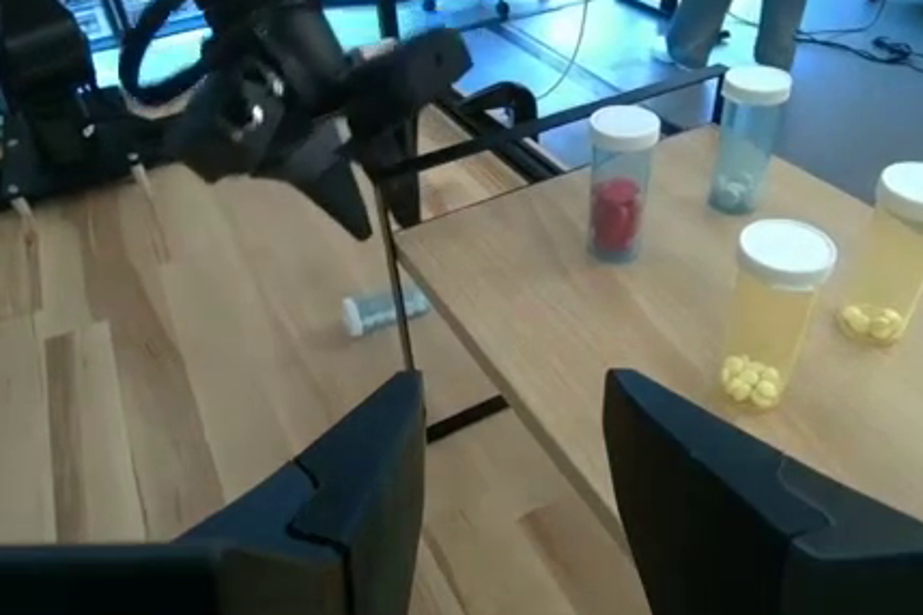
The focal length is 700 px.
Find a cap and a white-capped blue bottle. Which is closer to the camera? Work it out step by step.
Cap: pixel (786, 252), depth ~ 19.8 cm
White-capped blue bottle: pixel (758, 84), depth ~ 28.3 cm
Comparison: 19.8 < 28.3
Closer: cap
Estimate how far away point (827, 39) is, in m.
2.928
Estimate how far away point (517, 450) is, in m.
0.406
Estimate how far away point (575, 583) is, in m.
0.342
